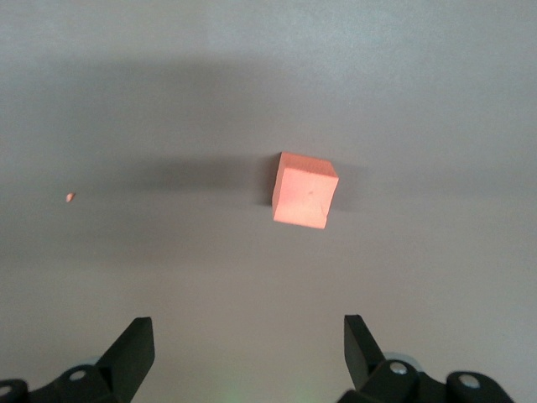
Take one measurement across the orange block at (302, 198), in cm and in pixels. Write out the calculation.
True size ≈ 8.1 cm
Edges: (298, 224), (311, 157)
Size in pixels = √((311 - 298)² + (224 - 157)²) = 68 px
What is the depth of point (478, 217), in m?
0.425
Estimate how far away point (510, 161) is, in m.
0.393
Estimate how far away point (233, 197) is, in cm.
41.6
